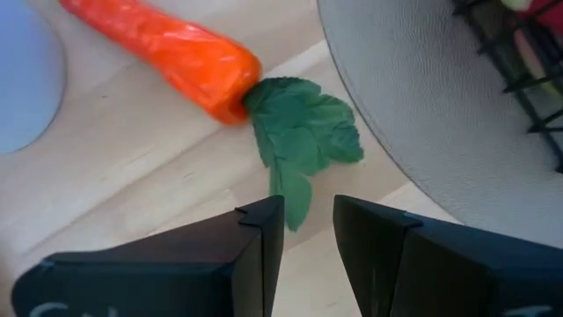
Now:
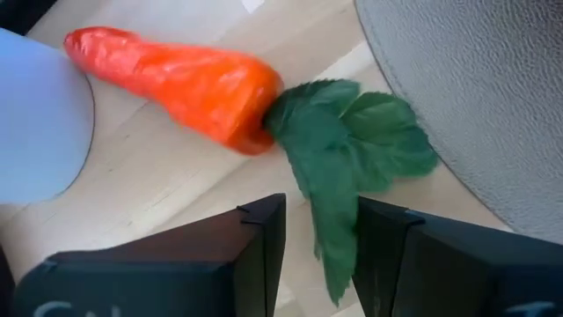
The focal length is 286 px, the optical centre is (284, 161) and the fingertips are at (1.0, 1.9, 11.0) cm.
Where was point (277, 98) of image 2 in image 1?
[258, 83]
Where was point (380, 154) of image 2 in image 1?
[325, 141]
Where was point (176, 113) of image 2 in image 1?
[169, 78]
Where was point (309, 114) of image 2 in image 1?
[282, 101]
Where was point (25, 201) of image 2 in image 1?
out of view
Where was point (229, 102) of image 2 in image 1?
[219, 79]
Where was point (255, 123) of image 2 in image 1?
[237, 99]
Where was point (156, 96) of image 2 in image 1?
[151, 60]
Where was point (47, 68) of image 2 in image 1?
[27, 27]
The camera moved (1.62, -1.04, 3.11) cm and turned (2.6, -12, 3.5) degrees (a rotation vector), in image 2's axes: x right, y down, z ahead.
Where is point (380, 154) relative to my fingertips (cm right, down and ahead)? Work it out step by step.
Same point in image 1: (325, 141)
Lens distortion: small
Corrected for the turn = (325, 141) rotated by (-2.6, 12, -3.5) degrees = (388, 149)
Disparity in x = 388 − 380 = 8 px, too small to triangulate
Depth by eye ≈ 11.1 cm
Right of the camera = (x − centre x) × depth ÷ focal length = (380 − 284) × 11.1 ÷ 286 = 3.7 cm
Down from the camera = (y − centre y) × depth ÷ focal length = (154 − 161) × 11.1 ÷ 286 = -0.3 cm
Offset = (right, down, depth) − fingertips = (3.7, -0.3, 11.1) − (1.0, 1.9, 11.0) = (2.7, -2.2, 0.1) cm
Is that point where the fingertips would close? no
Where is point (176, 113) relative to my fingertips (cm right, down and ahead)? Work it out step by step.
Same point in image 1: (169, 78)
Lens distortion: small
Corrected for the turn = (169, 78) rotated by (-2.6, 12, -3.5) degrees = (231, 101)
Disparity in x = 231 − 176 = 55 px
Pixels from centre = 231 − 284 = -53 px
Depth = (focal length × move right − pixels from centre × move ahead) ÷ disparity = (286 × 1.62 − (-53) × 3.11) ÷ 55 = (463.32 − (-164.83)) ÷ 55 = 628.15 ÷ 55 = 11.4 cm
Right of the camera = (x − centre x) × depth ÷ focal length = (176 − 284) × 11.4 ÷ 286 = -4.3 cm
Down from the camera = (y − centre y) × depth ÷ focal length = (113 − 161) × 11.4 ÷ 286 = -1.9 cm
Offset = (right, down, depth) − fingertips = (-4.3, -1.9, 11.4) − (1.0, 1.9, 11.0) = (-5.3, -3.8, 0.4) cm
Is that point where the fingertips would close? no
